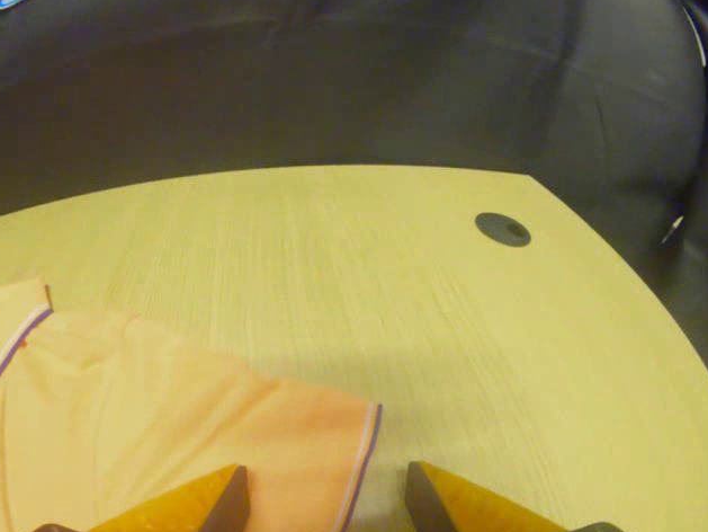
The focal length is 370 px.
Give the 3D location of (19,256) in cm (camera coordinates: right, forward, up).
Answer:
(-28.0, 20.7, 2.6)

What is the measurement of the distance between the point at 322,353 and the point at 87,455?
13.0 cm

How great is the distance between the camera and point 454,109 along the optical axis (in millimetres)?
346

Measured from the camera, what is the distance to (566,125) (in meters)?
0.356

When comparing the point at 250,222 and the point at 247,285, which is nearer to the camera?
the point at 247,285

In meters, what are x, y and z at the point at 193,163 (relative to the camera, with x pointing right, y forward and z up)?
(-0.157, 0.325, 0.122)

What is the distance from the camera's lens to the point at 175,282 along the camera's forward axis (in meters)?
0.199

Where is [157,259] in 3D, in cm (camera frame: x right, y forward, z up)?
(-12.9, 21.4, 0.9)

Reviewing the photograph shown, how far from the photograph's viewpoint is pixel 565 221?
1.026ft

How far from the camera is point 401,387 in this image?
159 mm

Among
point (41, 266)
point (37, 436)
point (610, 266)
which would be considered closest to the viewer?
point (37, 436)

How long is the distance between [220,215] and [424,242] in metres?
0.152

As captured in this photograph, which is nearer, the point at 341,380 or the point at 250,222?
the point at 341,380

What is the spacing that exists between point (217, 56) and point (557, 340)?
370mm

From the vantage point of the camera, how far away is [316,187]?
0.301 metres

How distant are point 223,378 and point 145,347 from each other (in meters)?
0.050

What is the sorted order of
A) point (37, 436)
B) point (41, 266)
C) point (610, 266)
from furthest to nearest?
1. point (610, 266)
2. point (41, 266)
3. point (37, 436)

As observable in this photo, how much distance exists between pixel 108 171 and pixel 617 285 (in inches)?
19.20

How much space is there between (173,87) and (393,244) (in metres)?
0.261

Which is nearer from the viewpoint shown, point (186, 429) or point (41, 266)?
point (186, 429)

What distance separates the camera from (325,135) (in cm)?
34.2

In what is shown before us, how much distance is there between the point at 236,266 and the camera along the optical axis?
21.4cm

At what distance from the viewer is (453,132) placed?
364mm
